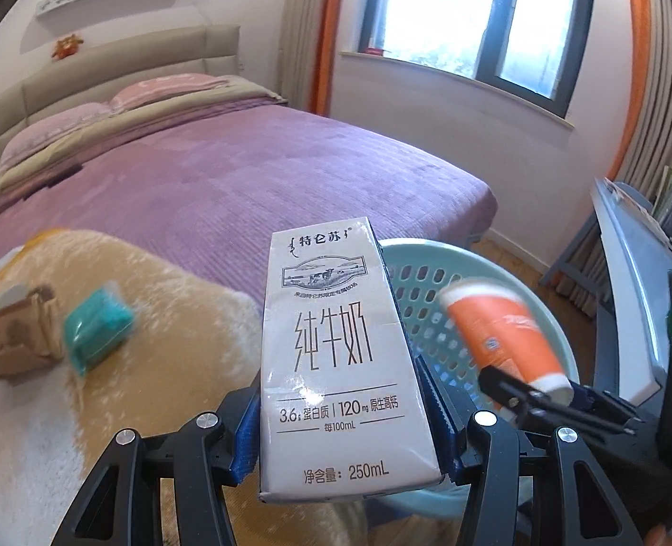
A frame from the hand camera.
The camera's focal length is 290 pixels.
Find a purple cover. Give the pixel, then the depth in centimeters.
234,176, 74.2 cm

